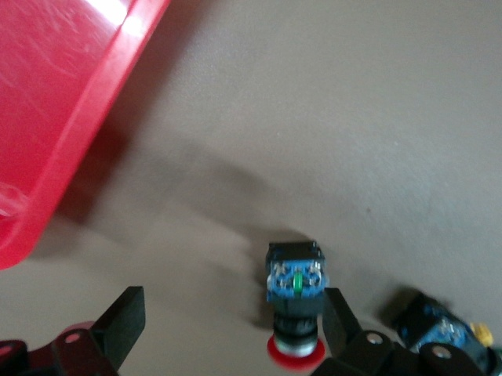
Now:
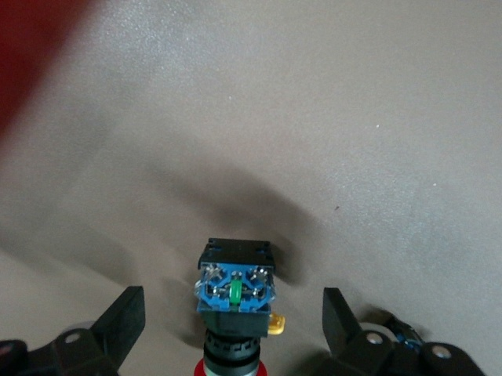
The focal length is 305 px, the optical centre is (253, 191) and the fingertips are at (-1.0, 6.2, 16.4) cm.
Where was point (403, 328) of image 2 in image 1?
[431, 302]
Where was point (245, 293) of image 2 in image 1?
[305, 284]
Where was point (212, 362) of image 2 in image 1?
[282, 336]
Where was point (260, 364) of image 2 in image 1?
[318, 337]
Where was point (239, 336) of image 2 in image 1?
[302, 316]
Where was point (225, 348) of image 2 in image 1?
[292, 326]
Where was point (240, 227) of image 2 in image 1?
[293, 231]
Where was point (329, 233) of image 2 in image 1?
[363, 230]
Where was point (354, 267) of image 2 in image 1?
[386, 256]
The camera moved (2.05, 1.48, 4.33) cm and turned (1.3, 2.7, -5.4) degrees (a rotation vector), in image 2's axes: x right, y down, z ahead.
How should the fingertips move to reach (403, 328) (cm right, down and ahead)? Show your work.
In image 1: (431, 302)
Lens distortion: small
Corrected for the turn = (431, 302) rotated by (-1.3, -2.7, 5.4) degrees = (403, 322)
Shift in y = 322 − 328 = -6 px, too small to triangulate
Depth by eye ≈ 16.8 cm
Right of the camera ≈ 8.4 cm
Down from the camera ≈ 7.7 cm
From the fingertips = (right, down, depth) − fingertips = (8.4, 7.7, 16.8) − (-1.0, 6.2, 16.4) = (9.4, 1.5, 0.4) cm
Would closing now pinch that exact spot? no
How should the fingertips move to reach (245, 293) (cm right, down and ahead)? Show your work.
In image 1: (305, 284)
Lens distortion: small
Corrected for the turn = (305, 284) rotated by (-1.3, -2.7, 5.4) degrees = (281, 295)
Shift in x = 281 − 245 = 36 px
Pixels from centre = 281 − 253 = 28 px
Depth = (focal length × move right − pixels from centre × move ahead) ÷ shift = (305 × 2.05 − 28 × 4.33) ÷ 36 = (625.25 − 121.24) ÷ 36 = 504.01 ÷ 36 = 14.0 cm
Right of the camera = (x − centre x) × depth ÷ focal length = (245 − 253) × 14.0 ÷ 305 = -0.4 cm
Down from the camera = (y − centre y) × depth ÷ focal length = (293 − 191) × 14.0 ÷ 305 = 4.7 cm
From the fingertips = (right, down, depth) − fingertips = (-0.4, 4.7, 14.0) − (-1.0, 6.2, 16.4) = (0.6, -1.5, -2.4) cm
Would closing now pinch that exact spot? maybe
